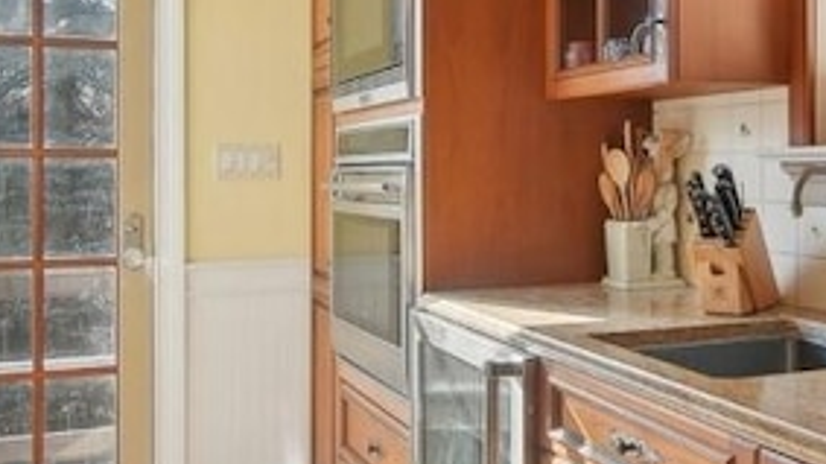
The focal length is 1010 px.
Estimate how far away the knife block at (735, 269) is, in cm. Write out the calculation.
Opposite edges: (745, 212), (771, 309)
Real span ≈ 20.2 cm
Span in pixels = sqrt((771 - 745)^2 + (309 - 212)^2) = 100 px
Distance = focal length * real span / span in pixels = 1010 * 20.2 / 100 = 204.0 cm
